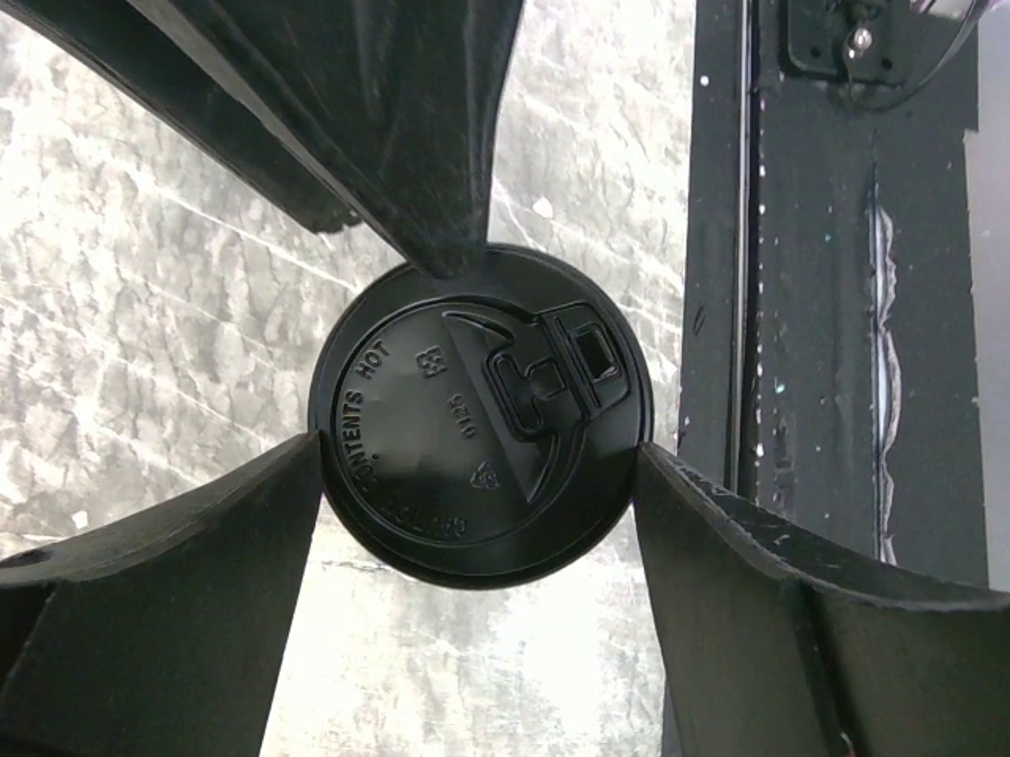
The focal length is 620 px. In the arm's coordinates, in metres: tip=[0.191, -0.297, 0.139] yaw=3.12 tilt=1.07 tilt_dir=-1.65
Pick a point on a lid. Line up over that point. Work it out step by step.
Lid: pixel (482, 401)
Where the gripper would land: (478, 455)
Error right in the image: about 0.001 m
Error up in the image: about 0.013 m
Image right, in the arm's axes = (cos(yaw), sin(yaw)) = (cos(3.12), sin(3.12)) = (-1.000, 0.022)
Image up, in the arm's axes = (-sin(yaw), cos(yaw)) = (-0.022, -1.000)
Move = error right * image right + error up * image up = 0.001 * (-1.000, 0.022) + 0.013 * (-0.022, -1.000) = (-0.001, -0.013) m
New position = tip + move = (0.191, -0.297) + (-0.001, -0.013) = (0.190, -0.310) m
Distance to move = sqrt((-0.001)^2 + (-0.013)^2) = 0.013 m
Lined up already (within 0.02 m)? 0.013 < 0.02, so yes
